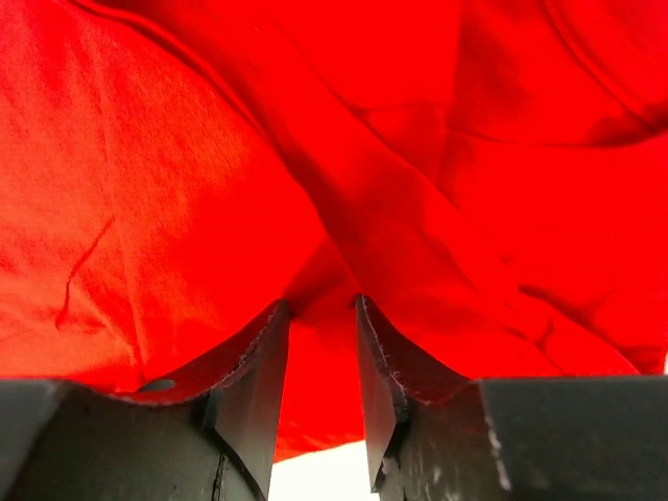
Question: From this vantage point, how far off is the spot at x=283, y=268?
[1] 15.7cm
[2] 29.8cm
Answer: [1] 15.7cm

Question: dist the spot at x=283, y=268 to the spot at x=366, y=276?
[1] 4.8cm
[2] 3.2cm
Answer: [2] 3.2cm

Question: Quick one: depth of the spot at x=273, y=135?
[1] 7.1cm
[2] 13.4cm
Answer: [2] 13.4cm

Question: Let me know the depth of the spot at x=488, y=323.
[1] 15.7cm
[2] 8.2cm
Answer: [1] 15.7cm

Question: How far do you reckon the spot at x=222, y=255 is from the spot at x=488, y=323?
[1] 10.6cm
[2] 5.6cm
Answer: [1] 10.6cm

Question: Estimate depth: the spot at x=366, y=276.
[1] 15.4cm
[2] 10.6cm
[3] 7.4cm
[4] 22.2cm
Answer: [1] 15.4cm

